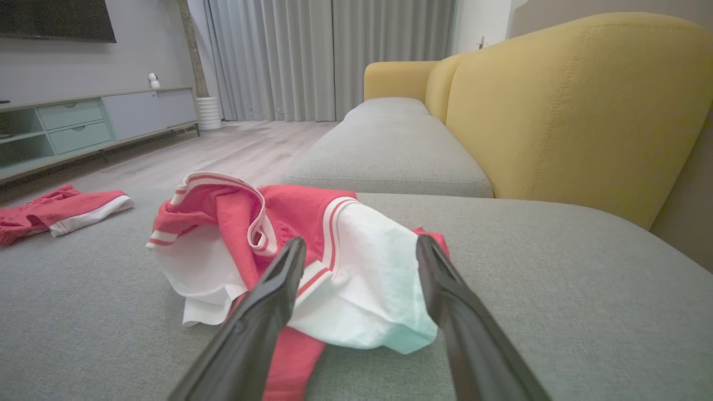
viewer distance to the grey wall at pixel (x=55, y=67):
6.0 feet.
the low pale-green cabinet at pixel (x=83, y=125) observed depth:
6.0 feet.
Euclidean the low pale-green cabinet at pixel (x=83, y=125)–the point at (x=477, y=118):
8.1 feet.
